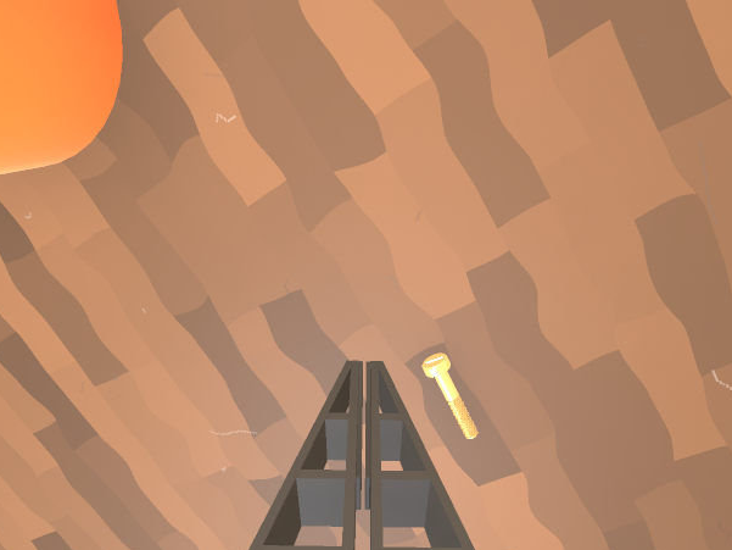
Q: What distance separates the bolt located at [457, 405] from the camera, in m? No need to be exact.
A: Depth: 0.17 metres.
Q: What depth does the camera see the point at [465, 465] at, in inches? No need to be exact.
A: That's 7 inches.
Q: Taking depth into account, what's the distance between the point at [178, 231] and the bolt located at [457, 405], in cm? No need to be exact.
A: Looks like 12 centimetres.
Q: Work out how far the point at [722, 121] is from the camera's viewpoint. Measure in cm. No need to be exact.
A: Around 13 centimetres.
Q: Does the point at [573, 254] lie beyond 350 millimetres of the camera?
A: No
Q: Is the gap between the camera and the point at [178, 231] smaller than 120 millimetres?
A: No
